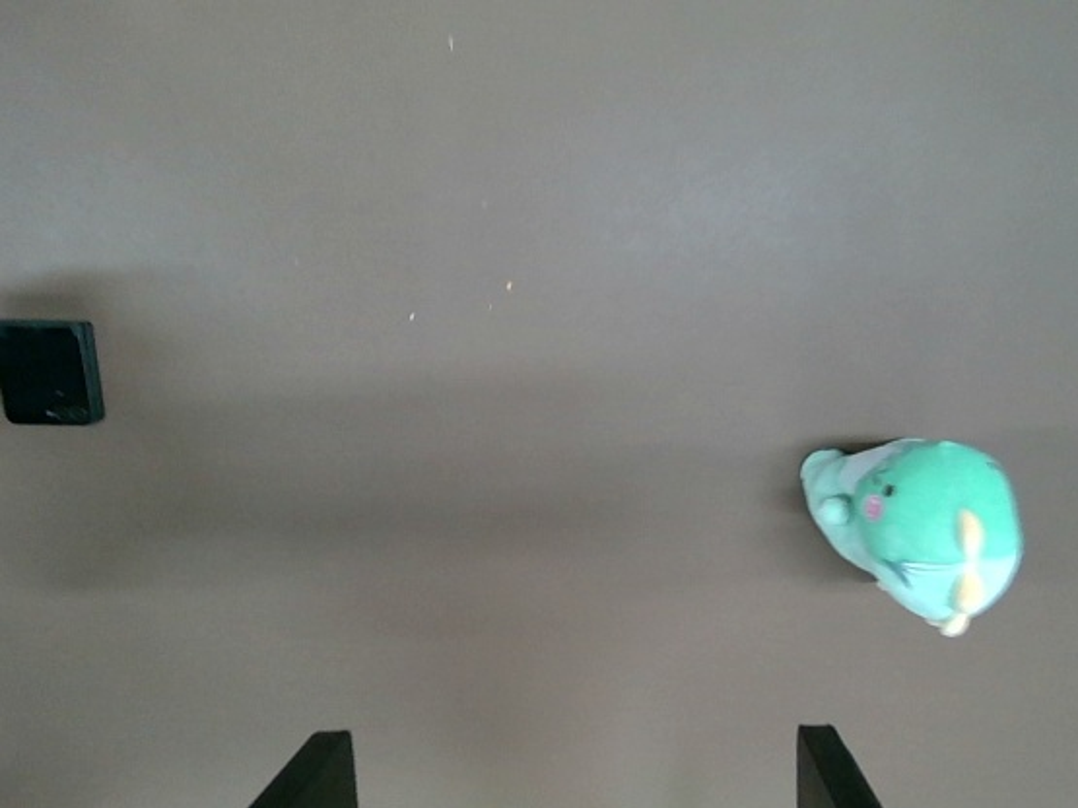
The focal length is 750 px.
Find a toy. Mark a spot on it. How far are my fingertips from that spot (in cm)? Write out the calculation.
Where the fingertips would meet: pixel (576, 743), depth ≈ 16.4 cm
Toy: pixel (921, 513), depth ≈ 46.1 cm
Forward = object depth - fingertip depth = 46.1 - 16.4 = 29.7 cm
Right of the fingertips ≈ 19.2 cm
Down from the fingertips ≈ -3.2 cm
Total distance = √(forward² + right² + down²) = √(29.7² + 19.2² + (-3.2)²) = 35.5 cm
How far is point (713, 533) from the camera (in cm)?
64.5
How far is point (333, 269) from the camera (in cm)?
59.1
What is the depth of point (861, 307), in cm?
60.1
